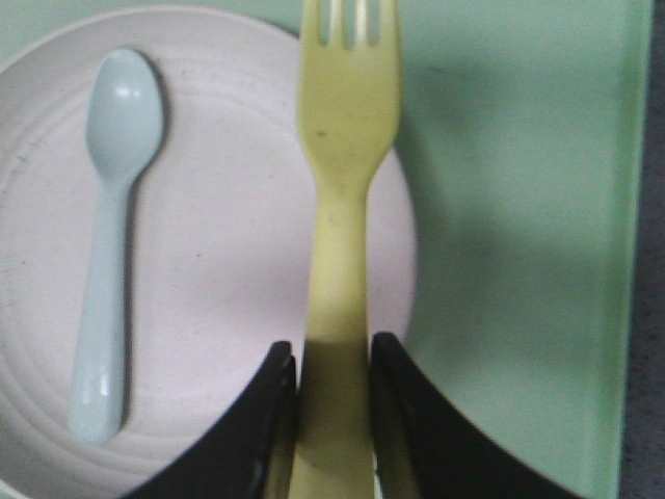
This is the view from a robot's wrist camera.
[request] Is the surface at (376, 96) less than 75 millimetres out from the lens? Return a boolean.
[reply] false
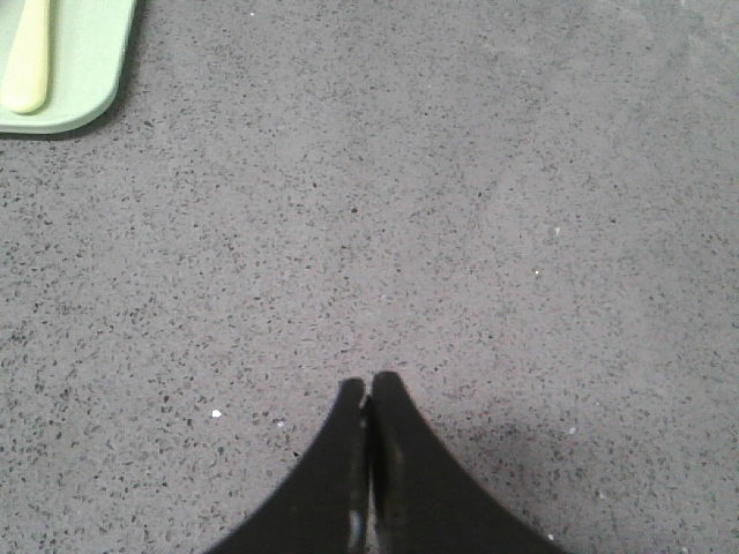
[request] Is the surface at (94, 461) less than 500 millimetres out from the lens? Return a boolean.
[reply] true
